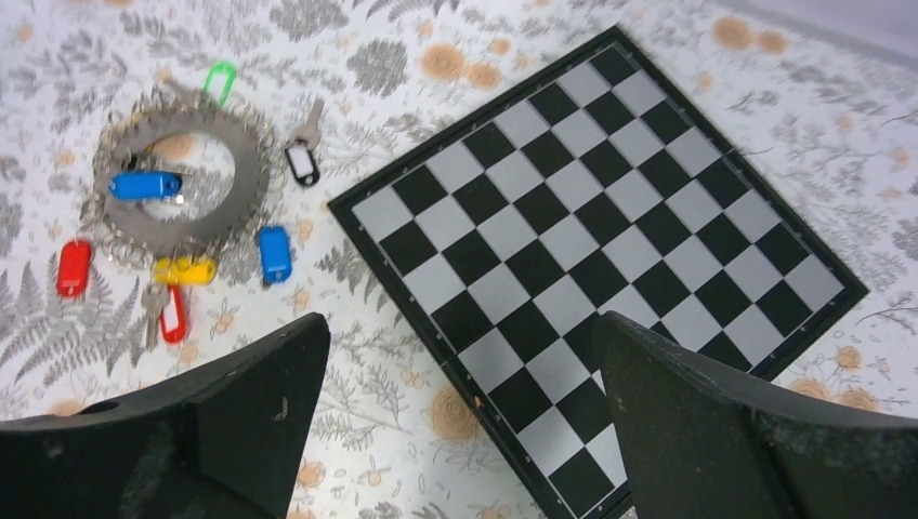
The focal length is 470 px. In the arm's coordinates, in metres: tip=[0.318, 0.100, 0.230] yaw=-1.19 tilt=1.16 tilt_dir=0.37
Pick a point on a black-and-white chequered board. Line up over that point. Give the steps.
Black-and-white chequered board: at (581, 205)
Spot straight below the gripper: (454, 368)
Offset right in the picture ≈ 0.104 m
Offset up in the picture ≈ 0.131 m
Picture right, in the arm's axes = (cos(yaw), sin(yaw)) = (cos(-1.19), sin(-1.19)) = (0.372, -0.928)
Picture up, in the arm's axes = (-sin(yaw), cos(yaw)) = (0.928, 0.372)
Move = offset right * picture right + offset up * picture up = 0.104 * (0.372, -0.928) + 0.131 * (0.928, 0.372) = (0.160, -0.048) m
New position = tip + move = (0.318, 0.100) + (0.160, -0.048) = (0.478, 0.052) m
Length of the move = sqrt(0.160^2 + (-0.048)^2) = 0.167 m
Already lined up (within 0.02 m)? 0.167 >= 0.02, so no
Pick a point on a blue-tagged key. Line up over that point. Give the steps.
Blue-tagged key: at (135, 186)
Spot straight below the gripper: (454, 368)
Offset right in the picture ≈ -0.261 m
Offset up in the picture ≈ 0.144 m
Picture right, in the arm's axes = (cos(yaw), sin(yaw)) = (cos(-1.19), sin(-1.19)) = (0.372, -0.928)
Picture up, in the arm's axes = (-sin(yaw), cos(yaw)) = (0.928, 0.372)
Move = offset right * picture right + offset up * picture up = -0.261 * (0.372, -0.928) + 0.144 * (0.928, 0.372) = (0.037, 0.296) m
New position = tip + move = (0.318, 0.100) + (0.037, 0.296) = (0.355, 0.396) m
Length of the move = sqrt(0.037^2 + 0.296^2) = 0.298 m
Already lined up (within 0.02 m)? 0.298 >= 0.02, so no
